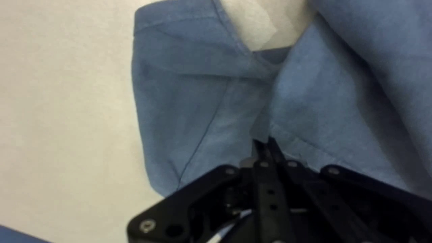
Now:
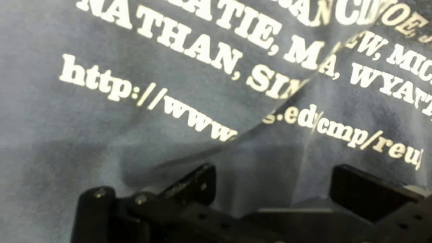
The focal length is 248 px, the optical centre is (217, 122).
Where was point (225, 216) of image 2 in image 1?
on the gripper
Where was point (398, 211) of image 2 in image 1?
on the gripper
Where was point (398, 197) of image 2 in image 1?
on the gripper
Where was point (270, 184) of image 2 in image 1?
out of view
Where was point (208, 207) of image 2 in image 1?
on the gripper
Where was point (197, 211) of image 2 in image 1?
on the gripper
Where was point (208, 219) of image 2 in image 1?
on the gripper
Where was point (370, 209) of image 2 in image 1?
on the gripper
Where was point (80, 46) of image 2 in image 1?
out of view
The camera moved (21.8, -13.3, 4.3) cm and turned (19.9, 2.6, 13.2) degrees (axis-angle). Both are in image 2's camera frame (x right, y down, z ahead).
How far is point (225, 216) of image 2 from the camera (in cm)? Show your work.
Match in image 1: it moves with the camera, so can't triangulate
Estimated depth: about 8.5 cm
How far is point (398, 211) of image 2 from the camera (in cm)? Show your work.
Match in image 1: it moves with the camera, so can't triangulate
Estimated depth: about 8.7 cm
